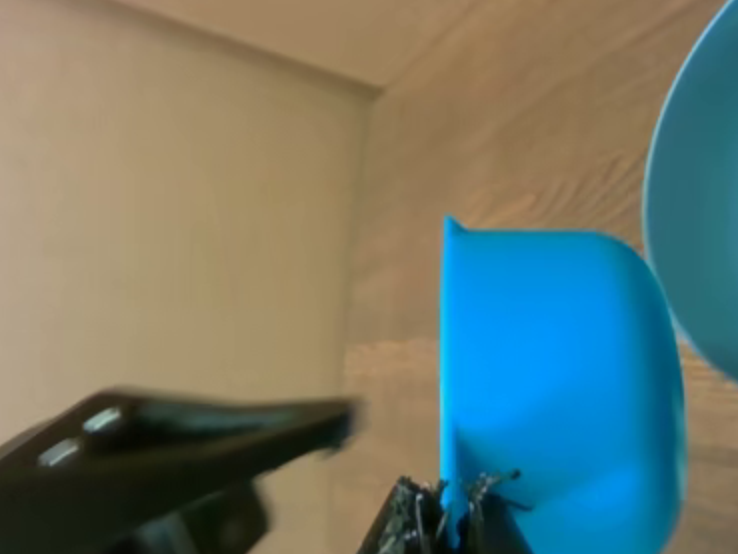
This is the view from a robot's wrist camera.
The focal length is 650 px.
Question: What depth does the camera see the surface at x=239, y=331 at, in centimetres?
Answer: 86.8cm

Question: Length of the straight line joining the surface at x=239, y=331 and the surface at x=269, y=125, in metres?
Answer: 0.280m

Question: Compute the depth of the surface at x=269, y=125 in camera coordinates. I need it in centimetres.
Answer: 90.7cm

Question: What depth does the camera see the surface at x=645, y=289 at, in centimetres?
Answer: 12.4cm

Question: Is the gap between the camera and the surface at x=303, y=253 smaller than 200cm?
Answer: yes

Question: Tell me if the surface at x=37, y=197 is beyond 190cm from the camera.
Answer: no

